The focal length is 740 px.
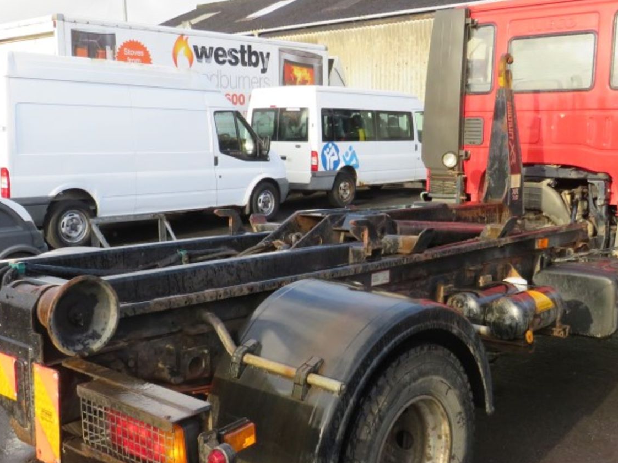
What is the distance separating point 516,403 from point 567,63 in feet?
9.62

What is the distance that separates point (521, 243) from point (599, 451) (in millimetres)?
1541

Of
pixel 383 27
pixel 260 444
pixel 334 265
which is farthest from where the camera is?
pixel 383 27

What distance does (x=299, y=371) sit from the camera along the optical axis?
2557 millimetres

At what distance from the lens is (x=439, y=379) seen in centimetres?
306

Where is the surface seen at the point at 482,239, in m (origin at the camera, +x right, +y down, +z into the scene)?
(1.12, 0.05, 4.76)

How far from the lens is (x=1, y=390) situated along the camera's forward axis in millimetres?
2710

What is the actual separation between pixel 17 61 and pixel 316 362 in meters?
9.11

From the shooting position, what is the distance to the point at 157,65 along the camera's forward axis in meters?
14.5

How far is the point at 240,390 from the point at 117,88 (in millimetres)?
9571

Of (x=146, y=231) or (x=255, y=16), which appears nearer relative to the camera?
(x=146, y=231)

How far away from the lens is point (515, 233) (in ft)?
16.8

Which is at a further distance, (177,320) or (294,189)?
(294,189)

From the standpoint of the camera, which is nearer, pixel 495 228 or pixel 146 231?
pixel 495 228

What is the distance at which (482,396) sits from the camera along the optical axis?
3.36 metres

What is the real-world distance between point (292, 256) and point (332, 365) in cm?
106

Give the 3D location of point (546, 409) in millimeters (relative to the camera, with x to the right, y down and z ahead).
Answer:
(1533, 1149, 4745)

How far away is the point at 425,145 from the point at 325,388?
446cm

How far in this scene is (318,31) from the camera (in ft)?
86.3

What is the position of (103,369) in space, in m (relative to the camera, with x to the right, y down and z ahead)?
(-0.72, 0.48, 2.56)

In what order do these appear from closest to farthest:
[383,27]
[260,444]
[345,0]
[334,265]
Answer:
1. [260,444]
2. [334,265]
3. [383,27]
4. [345,0]

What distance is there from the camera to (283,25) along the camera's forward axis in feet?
91.0

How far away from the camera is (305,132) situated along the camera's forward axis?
16.3m
